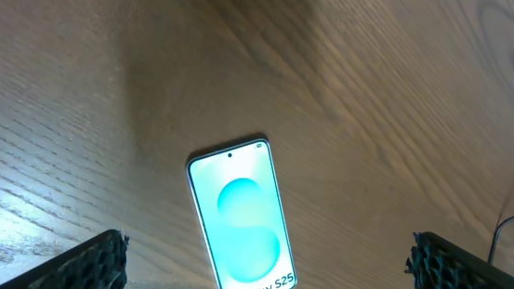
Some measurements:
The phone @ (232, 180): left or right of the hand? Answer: left
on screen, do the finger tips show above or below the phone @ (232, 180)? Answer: below
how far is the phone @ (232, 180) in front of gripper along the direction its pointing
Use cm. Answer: 13.4
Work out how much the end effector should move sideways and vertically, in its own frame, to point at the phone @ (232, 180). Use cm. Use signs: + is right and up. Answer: [-2.7, -6.2]
